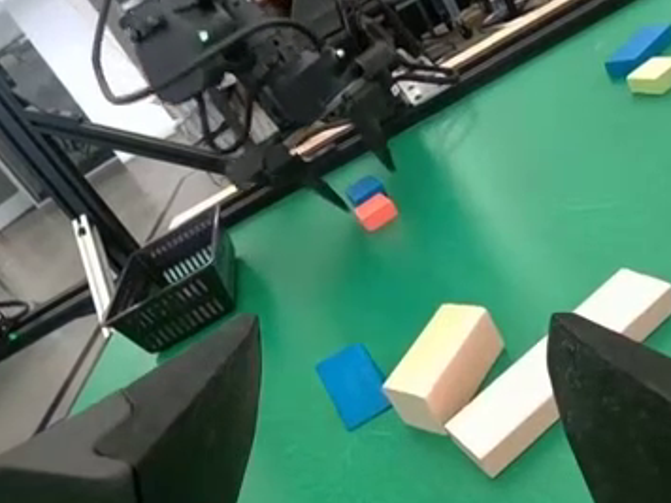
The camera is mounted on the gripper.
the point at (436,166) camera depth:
56.1 cm
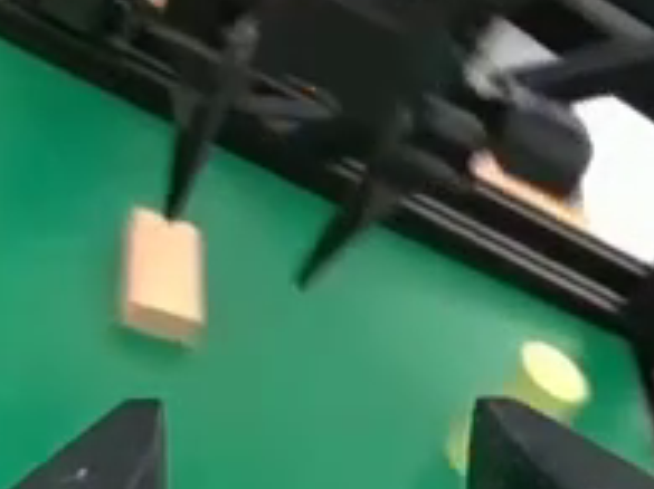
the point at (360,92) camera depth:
31.3 cm
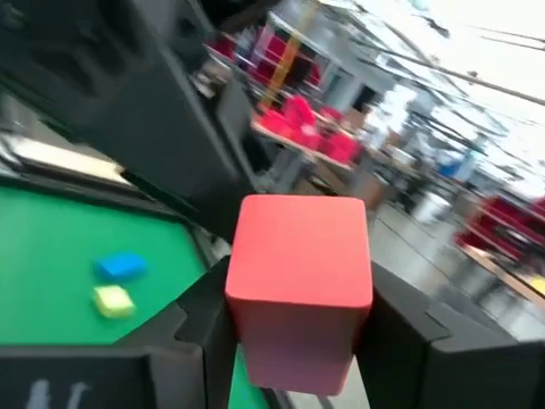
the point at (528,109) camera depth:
436.1 cm
